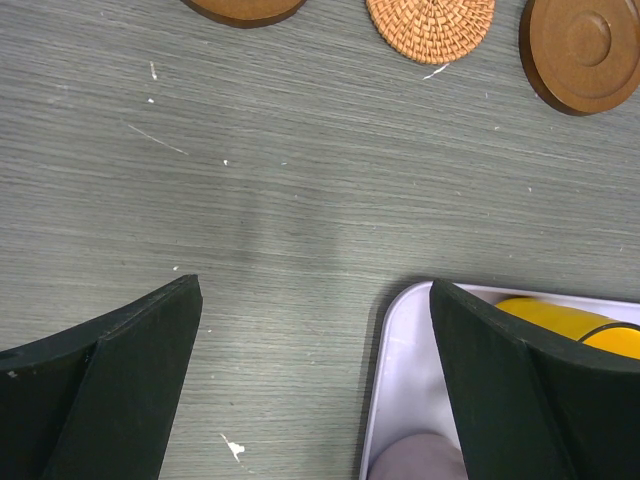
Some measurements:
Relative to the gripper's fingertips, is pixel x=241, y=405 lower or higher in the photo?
Pixel x=241, y=405 is lower in the photo.
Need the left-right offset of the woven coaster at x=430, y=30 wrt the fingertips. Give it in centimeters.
My estimate is 7.6 cm to the right.
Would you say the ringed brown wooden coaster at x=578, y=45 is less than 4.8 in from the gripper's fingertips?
Nope.
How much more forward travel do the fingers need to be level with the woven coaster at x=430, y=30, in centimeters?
19.5 cm along the approach axis.
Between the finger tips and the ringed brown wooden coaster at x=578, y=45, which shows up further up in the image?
The ringed brown wooden coaster at x=578, y=45 is further up in the image.
